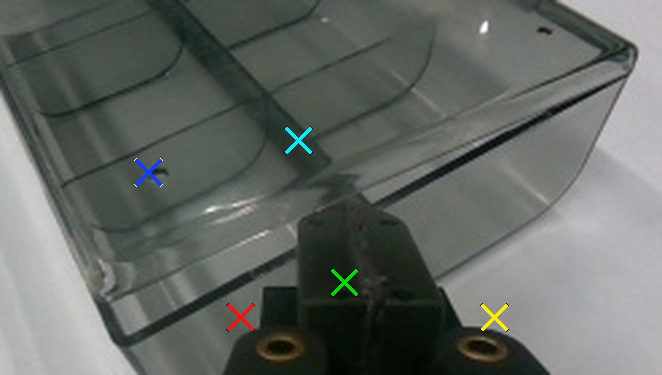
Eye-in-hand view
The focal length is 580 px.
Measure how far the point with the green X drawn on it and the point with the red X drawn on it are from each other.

21 mm

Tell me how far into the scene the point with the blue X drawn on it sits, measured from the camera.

173 mm

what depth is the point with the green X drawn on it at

79 mm

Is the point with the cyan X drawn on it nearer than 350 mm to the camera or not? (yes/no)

yes

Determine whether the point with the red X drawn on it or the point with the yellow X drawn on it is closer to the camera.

the point with the red X drawn on it

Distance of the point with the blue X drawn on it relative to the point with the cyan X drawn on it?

48 mm

